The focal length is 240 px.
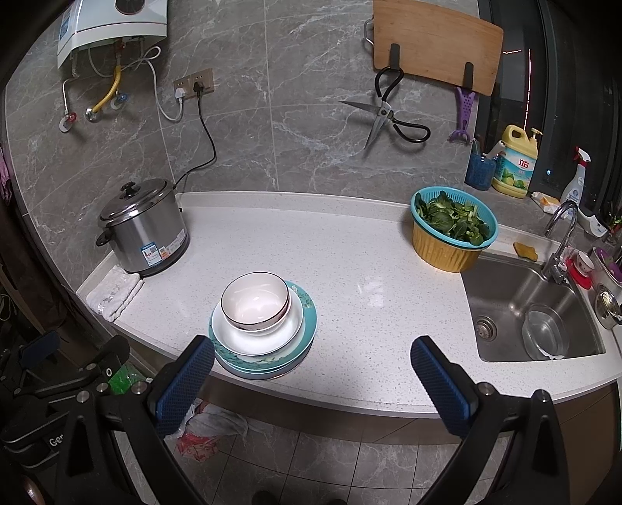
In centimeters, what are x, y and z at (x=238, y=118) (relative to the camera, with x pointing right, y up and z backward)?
(-22.9, 46.7, -60.3)

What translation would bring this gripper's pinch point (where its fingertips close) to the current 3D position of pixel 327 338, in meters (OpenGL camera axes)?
(0.027, -0.093, -0.299)

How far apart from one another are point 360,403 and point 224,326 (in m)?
0.260

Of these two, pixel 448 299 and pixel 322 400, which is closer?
pixel 322 400

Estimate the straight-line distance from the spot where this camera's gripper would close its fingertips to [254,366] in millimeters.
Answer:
273

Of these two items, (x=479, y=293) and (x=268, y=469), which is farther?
(x=268, y=469)

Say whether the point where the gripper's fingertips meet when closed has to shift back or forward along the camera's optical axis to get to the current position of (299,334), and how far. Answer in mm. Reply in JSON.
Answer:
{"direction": "forward", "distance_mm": 250}

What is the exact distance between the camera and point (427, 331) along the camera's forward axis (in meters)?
0.423

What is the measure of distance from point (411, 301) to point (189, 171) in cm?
85.6

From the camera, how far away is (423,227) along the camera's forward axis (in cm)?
50.2

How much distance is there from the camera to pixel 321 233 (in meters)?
0.672

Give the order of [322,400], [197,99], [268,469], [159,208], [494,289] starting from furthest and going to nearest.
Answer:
1. [268,469]
2. [494,289]
3. [197,99]
4. [159,208]
5. [322,400]

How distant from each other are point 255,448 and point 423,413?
0.953 metres

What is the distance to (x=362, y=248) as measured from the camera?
61.9 centimetres

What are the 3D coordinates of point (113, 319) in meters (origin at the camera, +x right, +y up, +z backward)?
(-0.504, -0.128, -0.436)

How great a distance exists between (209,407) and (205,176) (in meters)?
1.073

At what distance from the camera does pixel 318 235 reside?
66.5 cm

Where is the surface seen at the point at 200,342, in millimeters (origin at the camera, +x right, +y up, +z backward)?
(-50, -33, -95)

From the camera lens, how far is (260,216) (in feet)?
2.481

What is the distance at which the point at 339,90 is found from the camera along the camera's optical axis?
49.9cm

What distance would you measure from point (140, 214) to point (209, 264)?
23.3 cm

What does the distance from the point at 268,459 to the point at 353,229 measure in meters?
1.069

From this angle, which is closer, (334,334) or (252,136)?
(334,334)

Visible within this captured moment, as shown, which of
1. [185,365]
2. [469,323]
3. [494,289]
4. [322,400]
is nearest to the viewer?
[185,365]

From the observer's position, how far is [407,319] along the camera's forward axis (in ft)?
1.473

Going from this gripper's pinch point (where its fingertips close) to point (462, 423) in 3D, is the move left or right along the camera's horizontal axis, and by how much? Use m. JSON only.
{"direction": "right", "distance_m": 0.050}

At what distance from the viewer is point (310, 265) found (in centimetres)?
57.7
